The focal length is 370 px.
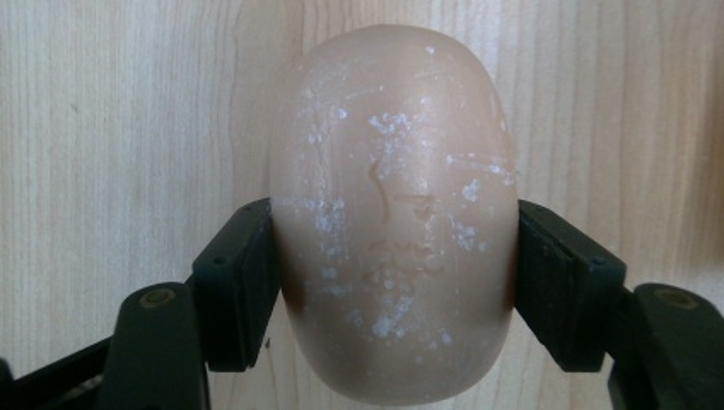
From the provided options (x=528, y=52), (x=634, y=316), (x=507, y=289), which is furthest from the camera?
(x=528, y=52)

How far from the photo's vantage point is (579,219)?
0.410 feet

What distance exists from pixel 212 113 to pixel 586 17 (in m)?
0.127

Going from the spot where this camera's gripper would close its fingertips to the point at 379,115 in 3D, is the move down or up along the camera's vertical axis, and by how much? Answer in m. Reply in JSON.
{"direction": "up", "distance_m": 0.023}

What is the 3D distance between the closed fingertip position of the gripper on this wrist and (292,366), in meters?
0.062

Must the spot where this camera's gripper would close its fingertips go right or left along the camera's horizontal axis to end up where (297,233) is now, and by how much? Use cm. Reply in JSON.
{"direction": "left", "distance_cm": 2.2}

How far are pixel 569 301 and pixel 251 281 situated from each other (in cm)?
6.0

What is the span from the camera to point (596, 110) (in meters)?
0.122

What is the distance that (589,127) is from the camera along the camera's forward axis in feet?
0.403

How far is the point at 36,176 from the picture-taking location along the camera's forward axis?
125 mm

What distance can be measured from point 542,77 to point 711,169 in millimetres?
65

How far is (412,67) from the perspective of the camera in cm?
7.2

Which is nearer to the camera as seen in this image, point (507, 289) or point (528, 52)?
point (507, 289)

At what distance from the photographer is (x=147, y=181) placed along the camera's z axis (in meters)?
0.124

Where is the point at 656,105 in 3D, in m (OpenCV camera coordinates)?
(0.098, -0.033, 0.123)

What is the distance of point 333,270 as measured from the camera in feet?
0.242

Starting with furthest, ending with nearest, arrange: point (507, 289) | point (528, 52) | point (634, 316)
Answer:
1. point (528, 52)
2. point (507, 289)
3. point (634, 316)

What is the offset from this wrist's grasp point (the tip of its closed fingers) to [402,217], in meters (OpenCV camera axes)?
(-0.001, -0.004, -0.042)

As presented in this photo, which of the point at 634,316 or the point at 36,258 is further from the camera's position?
the point at 36,258

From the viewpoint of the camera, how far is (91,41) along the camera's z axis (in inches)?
4.75

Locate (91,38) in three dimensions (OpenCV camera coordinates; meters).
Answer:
(-0.088, -0.054, 0.121)

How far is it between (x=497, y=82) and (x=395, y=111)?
0.224ft

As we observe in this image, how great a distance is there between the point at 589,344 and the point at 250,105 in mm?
112

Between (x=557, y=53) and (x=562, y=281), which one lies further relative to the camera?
(x=557, y=53)

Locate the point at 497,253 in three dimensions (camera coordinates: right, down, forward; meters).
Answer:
(0.029, 0.010, 0.078)

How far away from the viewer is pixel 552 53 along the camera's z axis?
0.121 m

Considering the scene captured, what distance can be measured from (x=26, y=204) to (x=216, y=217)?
0.065 meters
